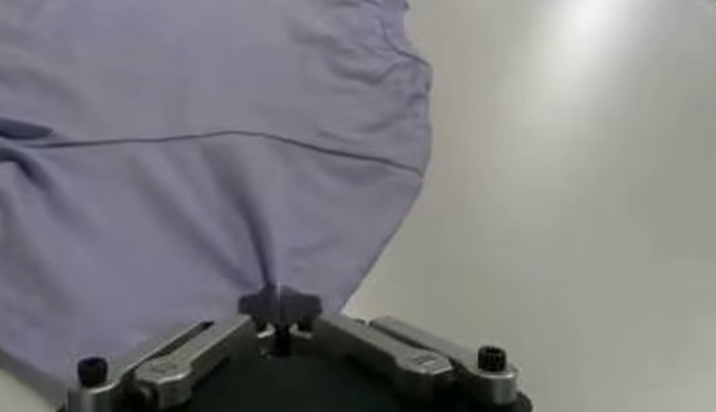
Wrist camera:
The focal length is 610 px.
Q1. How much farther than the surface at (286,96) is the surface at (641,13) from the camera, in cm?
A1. 21.0 cm.

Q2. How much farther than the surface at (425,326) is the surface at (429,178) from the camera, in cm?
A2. 7.8 cm.

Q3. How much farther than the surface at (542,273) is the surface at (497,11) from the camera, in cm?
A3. 24.7 cm.

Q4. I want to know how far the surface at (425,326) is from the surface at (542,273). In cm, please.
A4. 6.8 cm.

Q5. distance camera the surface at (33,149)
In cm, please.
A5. 28.6 cm.

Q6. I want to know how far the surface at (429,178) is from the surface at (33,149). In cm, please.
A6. 20.1 cm.

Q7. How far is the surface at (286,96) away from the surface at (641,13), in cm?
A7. 37.8 cm.

